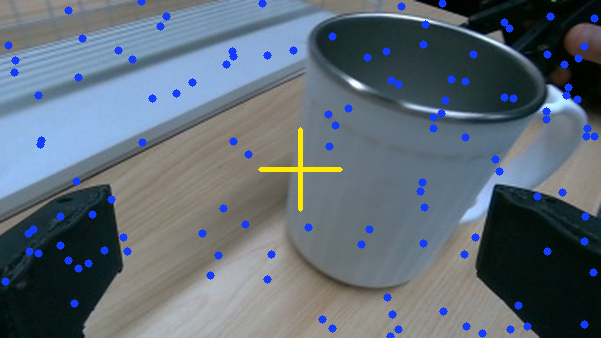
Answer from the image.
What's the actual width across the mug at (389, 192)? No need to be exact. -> 74mm.
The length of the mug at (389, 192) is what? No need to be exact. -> 124mm.
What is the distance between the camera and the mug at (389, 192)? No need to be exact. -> 140mm.
